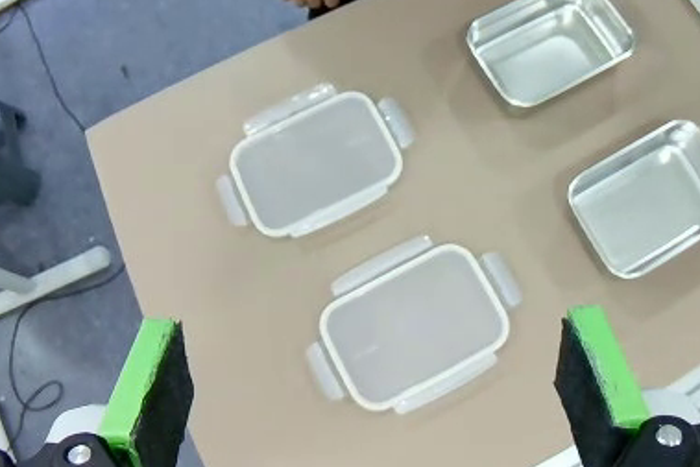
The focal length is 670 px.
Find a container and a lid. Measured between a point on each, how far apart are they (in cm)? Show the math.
Container: at (663, 191), depth ≈ 73.9 cm
Lid: at (414, 327), depth ≈ 70.9 cm
Offset in the image plane ≈ 33.1 cm
Depth offset = 73.9 - 70.9 = 3.0 cm
Straight-line distance = sqrt(offset in the image plane^2 + depth offset^2) = sqrt(33.1^2 + 3.0^2) = 33.2 cm
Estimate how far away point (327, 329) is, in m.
0.714
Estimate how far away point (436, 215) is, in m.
0.753
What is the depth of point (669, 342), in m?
0.679
